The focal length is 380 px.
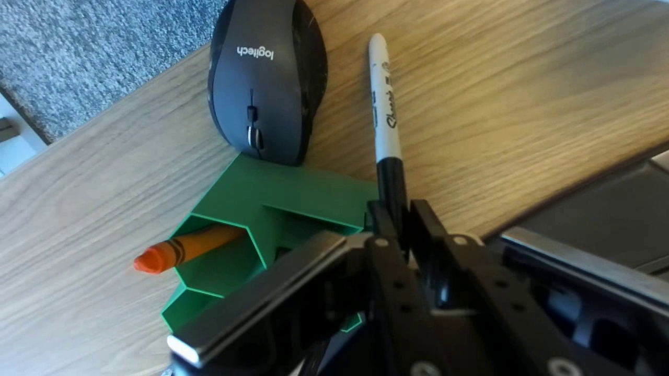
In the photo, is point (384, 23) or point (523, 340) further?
point (384, 23)

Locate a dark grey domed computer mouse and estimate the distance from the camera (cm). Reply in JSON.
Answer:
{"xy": [266, 84], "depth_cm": 20.8}

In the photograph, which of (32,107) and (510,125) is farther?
(32,107)

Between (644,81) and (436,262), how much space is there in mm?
189

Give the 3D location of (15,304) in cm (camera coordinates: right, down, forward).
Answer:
(-30.7, 11.3, 37.1)

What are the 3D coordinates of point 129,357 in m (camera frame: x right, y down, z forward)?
(-0.205, 0.171, 0.386)

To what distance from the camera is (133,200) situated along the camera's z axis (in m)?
0.300

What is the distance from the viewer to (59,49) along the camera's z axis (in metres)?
1.033

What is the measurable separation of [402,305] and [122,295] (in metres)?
0.338

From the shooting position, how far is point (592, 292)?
101 millimetres

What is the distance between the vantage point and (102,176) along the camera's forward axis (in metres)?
0.294

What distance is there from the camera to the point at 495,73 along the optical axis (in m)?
0.228

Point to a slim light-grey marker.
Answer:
[385, 122]

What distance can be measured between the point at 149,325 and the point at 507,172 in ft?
1.108

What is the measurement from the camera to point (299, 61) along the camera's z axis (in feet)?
0.684

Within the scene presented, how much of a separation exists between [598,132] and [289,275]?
224 mm

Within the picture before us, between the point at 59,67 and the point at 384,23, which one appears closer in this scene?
the point at 384,23

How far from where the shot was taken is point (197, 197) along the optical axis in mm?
291

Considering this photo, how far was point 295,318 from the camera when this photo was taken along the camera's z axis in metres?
0.100
